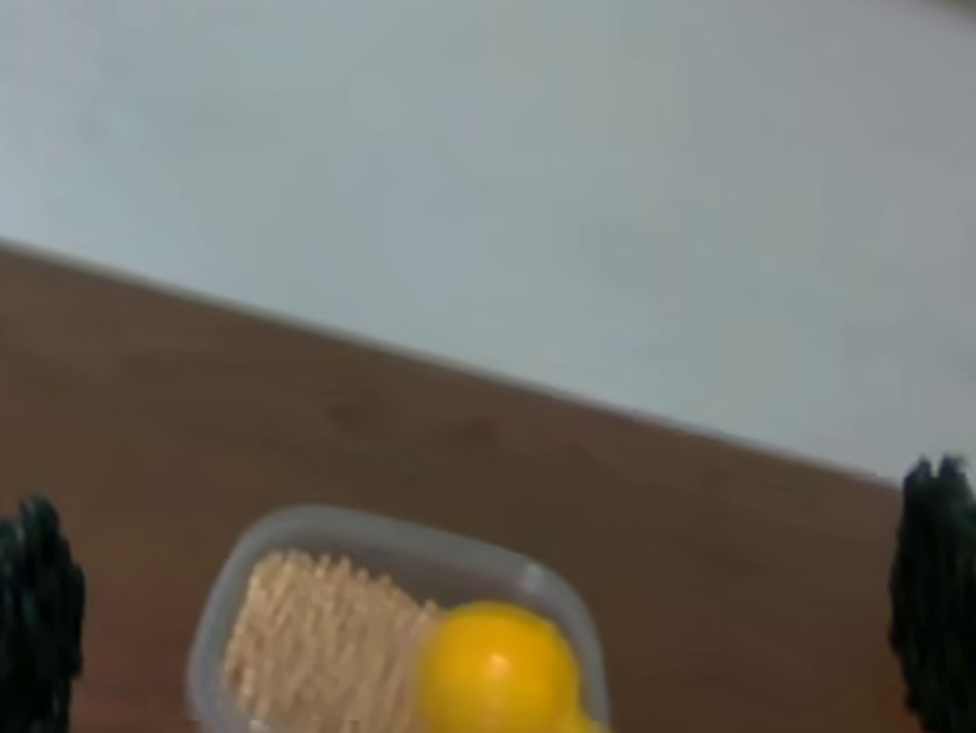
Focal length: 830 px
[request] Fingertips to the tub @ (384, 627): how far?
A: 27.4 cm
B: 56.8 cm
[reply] A
